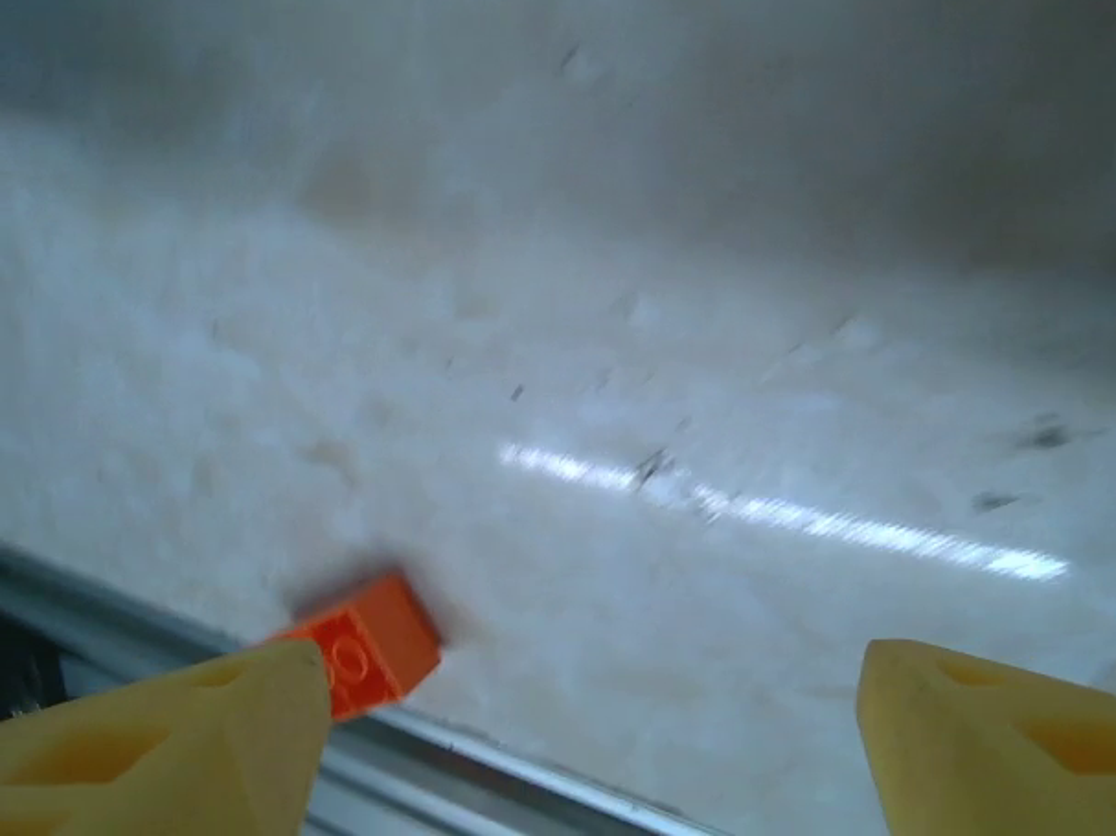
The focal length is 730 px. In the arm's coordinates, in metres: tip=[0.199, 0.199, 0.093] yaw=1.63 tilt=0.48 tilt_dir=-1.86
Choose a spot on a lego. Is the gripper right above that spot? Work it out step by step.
Lego: pixel (368, 643)
Going straight down, the gripper lands at: (752, 462)
Gap right in the picture ≈ -0.102 m
Gap up in the picture ≈ -0.067 m
Picture right, in the arm's axes = (cos(yaw), sin(yaw)) = (cos(1.63), sin(1.63)) = (-0.059, 0.998)
Picture up, in the arm's axes = (-sin(yaw), cos(yaw)) = (-0.998, -0.059)
Move = gap right * picture right + gap up * picture up = -0.102 * (-0.059, 0.998) + (-0.067) * (-0.998, -0.059) = (0.073, -0.098) m
Target = tip + move = (0.199, 0.199) + (0.073, -0.098) = (0.272, 0.101) m
Distance to move = sqrt(0.073^2 + (-0.098)^2) = 0.122 m
Lined up (within 0.02 m)? 0.122 >= 0.02, so no
